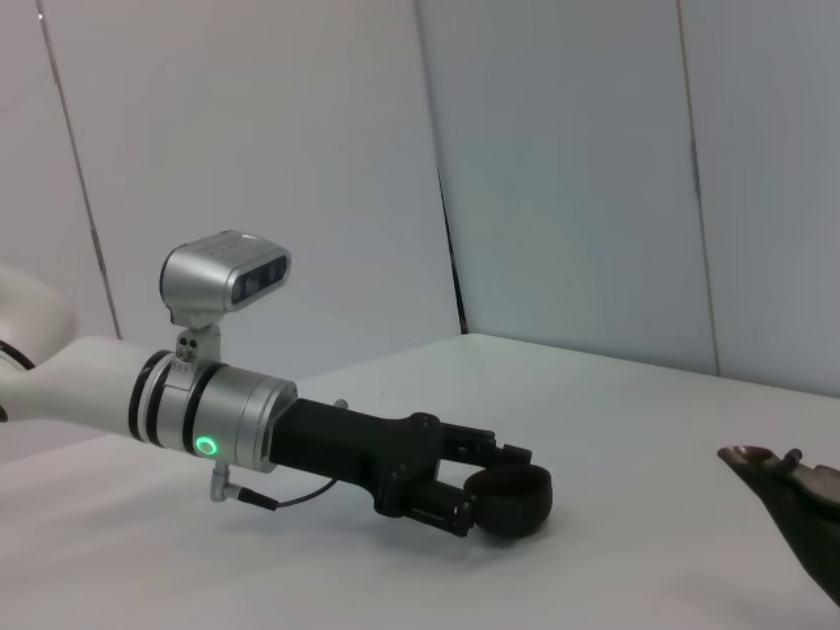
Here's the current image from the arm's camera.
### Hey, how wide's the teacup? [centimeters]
4.6 centimetres

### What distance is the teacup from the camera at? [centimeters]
44.6 centimetres

